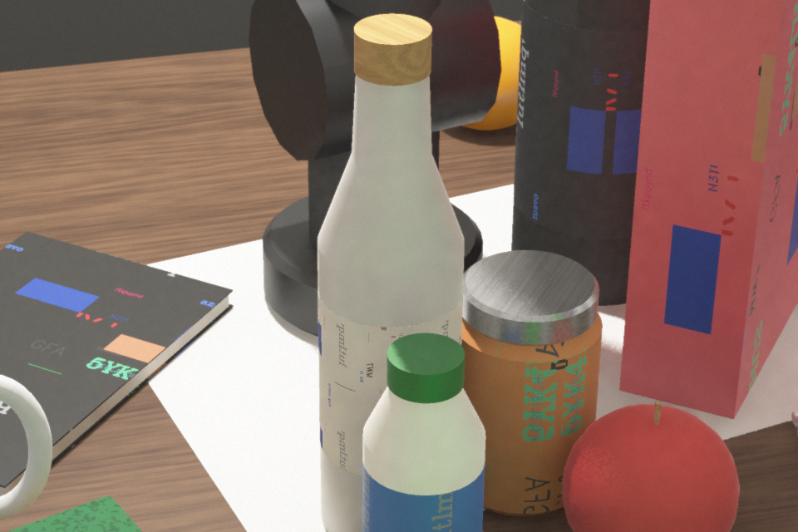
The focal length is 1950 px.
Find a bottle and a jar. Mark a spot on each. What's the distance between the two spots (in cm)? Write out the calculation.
Bottle: at (424, 443), depth ≈ 74.6 cm
Jar: at (530, 371), depth ≈ 81.5 cm
Offset across the image ≈ 5.1 cm
Depth offset = 81.5 − 74.6 = 6.9 cm
Distance = √(offset across the image² + depth offset²) = √(5.1² + 6.9²) = 8.6 cm
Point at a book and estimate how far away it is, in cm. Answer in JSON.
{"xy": [87, 336], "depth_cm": 96.7}
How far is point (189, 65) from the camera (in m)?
1.276
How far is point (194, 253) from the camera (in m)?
1.061
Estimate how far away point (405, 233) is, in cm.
76.5
